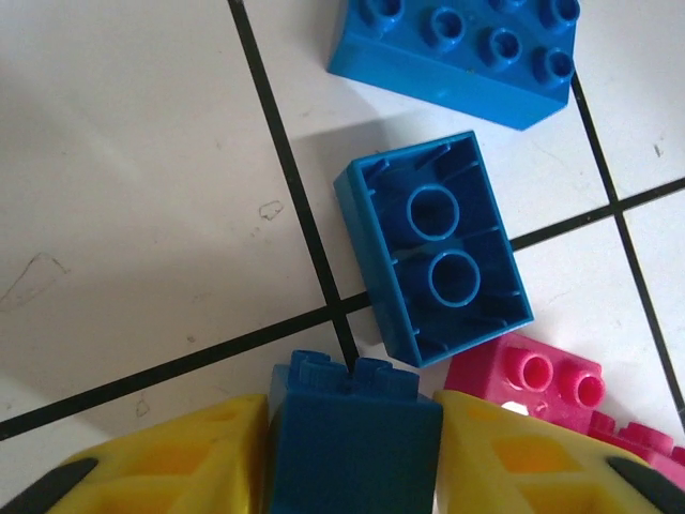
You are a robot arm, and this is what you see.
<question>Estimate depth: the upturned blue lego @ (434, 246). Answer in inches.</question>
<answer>Approximately 4.0 in.</answer>
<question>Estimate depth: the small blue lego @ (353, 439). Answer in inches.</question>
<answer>Approximately 2.9 in.</answer>
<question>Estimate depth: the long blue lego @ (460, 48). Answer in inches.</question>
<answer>Approximately 4.2 in.</answer>
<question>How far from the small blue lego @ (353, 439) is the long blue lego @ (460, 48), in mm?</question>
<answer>Approximately 94 mm.</answer>
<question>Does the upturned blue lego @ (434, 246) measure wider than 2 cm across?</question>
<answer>Yep.</answer>
